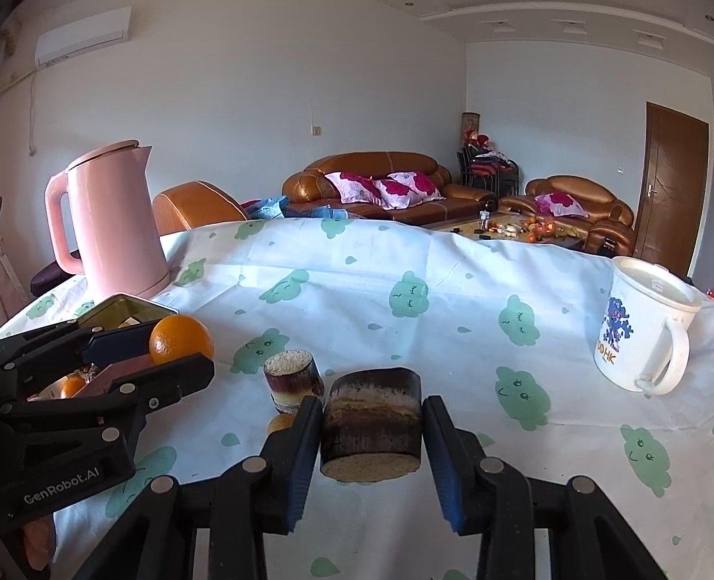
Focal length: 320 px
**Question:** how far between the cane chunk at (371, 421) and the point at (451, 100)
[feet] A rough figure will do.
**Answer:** 15ft

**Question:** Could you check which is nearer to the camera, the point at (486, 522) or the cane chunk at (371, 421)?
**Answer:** the point at (486, 522)

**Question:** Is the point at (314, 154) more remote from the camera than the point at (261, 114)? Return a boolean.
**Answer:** true

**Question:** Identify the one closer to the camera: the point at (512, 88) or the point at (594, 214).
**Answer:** the point at (594, 214)

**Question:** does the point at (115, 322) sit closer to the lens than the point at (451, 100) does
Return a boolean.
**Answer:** true

